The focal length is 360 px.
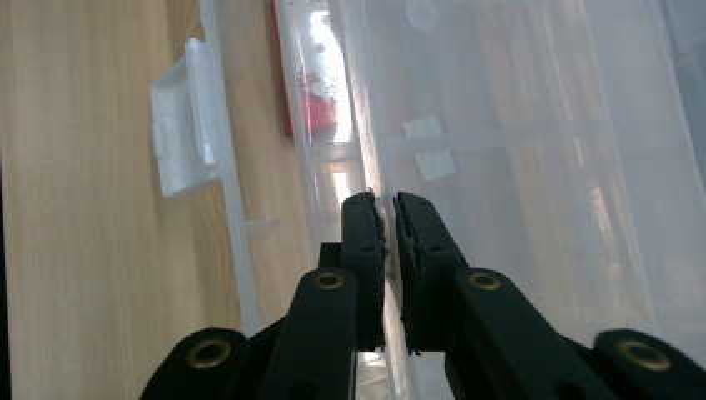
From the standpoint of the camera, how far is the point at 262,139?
0.886ft

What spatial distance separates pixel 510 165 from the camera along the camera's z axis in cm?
19.1

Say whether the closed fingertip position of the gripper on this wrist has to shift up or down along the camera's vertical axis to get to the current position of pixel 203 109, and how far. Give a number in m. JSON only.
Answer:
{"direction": "up", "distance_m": 0.048}

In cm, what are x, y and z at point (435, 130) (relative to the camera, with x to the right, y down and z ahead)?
(4.2, -3.5, 18.4)

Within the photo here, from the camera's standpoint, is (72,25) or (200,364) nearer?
(200,364)

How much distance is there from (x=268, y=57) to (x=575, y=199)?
0.768ft

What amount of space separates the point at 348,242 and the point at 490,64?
15.9cm

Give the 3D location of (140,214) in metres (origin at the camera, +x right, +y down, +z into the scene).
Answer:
(-0.141, 0.010, 0.240)

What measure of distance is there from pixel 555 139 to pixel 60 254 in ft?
0.992

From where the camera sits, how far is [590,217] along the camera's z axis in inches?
7.79

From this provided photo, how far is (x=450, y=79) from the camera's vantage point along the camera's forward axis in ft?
0.623

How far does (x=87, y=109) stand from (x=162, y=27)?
0.260ft

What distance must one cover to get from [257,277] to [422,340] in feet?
0.641

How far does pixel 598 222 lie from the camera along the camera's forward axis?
0.199 m

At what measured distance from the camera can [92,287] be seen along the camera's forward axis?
0.740 feet

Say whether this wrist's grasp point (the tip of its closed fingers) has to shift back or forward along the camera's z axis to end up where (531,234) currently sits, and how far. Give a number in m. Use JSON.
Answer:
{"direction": "forward", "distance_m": 0.077}

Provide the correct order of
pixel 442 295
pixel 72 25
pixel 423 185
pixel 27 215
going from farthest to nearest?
1. pixel 72 25
2. pixel 27 215
3. pixel 423 185
4. pixel 442 295

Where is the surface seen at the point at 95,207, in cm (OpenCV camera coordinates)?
(-16.7, 0.5, 23.3)

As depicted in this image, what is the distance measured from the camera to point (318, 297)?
65 millimetres

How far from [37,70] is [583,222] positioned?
352 millimetres

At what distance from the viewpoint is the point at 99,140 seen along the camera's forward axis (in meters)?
0.241

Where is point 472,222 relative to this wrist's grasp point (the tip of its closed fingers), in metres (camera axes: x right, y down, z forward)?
(0.052, 0.005, 0.070)

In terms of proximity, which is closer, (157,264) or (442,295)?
(442,295)

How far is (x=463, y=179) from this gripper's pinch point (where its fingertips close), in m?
0.088

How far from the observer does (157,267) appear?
0.237 metres

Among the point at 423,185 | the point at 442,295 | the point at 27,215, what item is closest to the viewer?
the point at 442,295

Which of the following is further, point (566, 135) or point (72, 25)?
point (72, 25)
